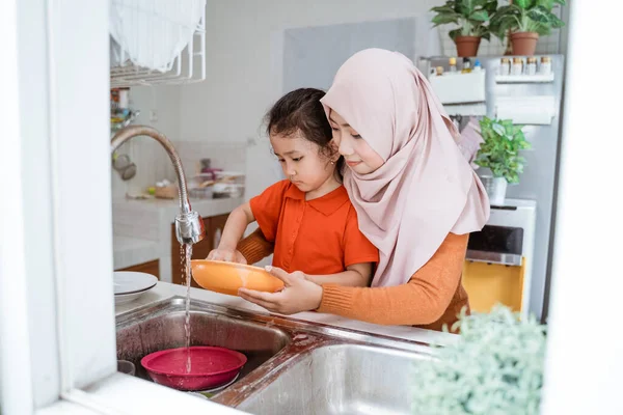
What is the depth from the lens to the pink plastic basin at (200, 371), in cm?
112.1
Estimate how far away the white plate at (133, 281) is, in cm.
127.5
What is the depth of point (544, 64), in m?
2.619
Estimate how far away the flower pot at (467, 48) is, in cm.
276.8
